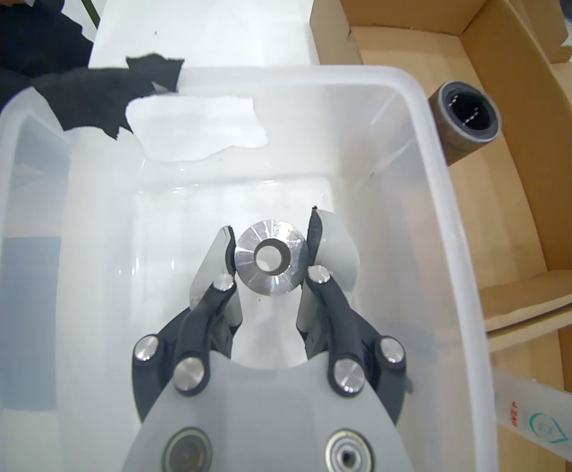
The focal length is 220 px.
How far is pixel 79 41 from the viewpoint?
1.187 ft

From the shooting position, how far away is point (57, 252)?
0.132 metres

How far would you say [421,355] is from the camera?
10.1cm

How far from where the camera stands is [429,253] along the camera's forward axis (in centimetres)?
9.3

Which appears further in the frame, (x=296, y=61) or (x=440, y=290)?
(x=296, y=61)

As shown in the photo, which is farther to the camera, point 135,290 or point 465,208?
point 465,208

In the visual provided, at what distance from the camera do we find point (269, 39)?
8.79 inches

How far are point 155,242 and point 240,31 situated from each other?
0.791ft

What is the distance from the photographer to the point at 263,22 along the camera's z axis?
228mm

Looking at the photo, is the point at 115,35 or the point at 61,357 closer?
the point at 61,357

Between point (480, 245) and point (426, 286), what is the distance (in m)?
0.148

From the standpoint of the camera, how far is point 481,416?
72 mm

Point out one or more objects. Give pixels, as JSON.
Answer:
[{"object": "clear bin", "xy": [268, 72]}, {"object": "steel ring", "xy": [270, 262]}]

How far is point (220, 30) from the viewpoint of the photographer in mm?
221

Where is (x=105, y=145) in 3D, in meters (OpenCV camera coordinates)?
(-0.105, -0.050, 0.123)

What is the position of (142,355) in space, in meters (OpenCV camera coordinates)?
(-0.043, 0.040, 0.065)

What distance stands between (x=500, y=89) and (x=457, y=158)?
0.172 meters

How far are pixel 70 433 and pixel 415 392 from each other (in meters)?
0.196
